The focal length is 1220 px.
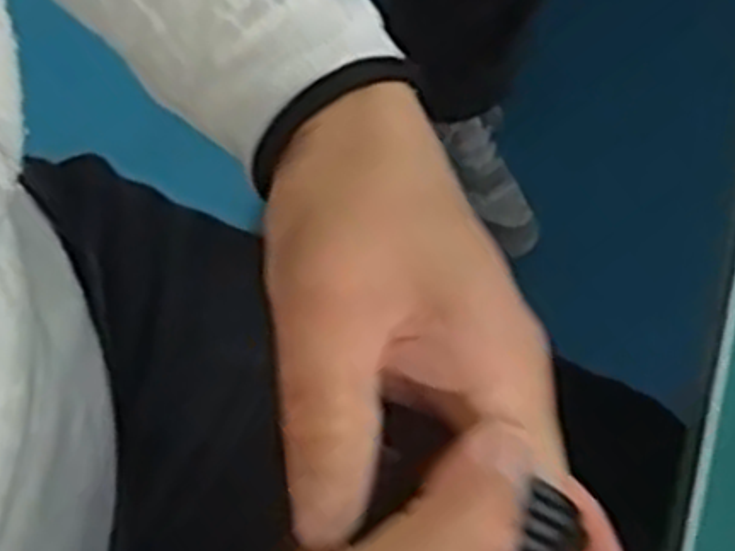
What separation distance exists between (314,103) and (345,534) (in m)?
0.108

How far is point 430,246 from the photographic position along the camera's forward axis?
28.7 cm

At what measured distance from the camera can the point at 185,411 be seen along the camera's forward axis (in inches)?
18.98

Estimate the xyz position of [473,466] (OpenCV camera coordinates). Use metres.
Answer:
(0.023, 0.041, 0.268)

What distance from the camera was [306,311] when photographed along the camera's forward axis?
0.279 m

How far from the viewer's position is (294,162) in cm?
31.0

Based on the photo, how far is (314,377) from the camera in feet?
0.910

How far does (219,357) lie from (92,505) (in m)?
0.094

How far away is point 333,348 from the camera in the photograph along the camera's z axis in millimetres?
276

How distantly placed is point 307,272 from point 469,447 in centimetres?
5.3

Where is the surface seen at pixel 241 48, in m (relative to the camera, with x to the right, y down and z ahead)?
(-0.033, -0.060, 0.321)

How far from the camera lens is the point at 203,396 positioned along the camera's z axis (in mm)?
484

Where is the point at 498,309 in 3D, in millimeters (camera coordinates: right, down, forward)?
(30, 8, 286)

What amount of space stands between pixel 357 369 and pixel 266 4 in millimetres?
103

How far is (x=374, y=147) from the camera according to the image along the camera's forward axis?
0.300 meters

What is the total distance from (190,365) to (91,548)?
0.096 m

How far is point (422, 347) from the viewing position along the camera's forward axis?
285mm

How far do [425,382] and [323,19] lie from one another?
0.099 metres
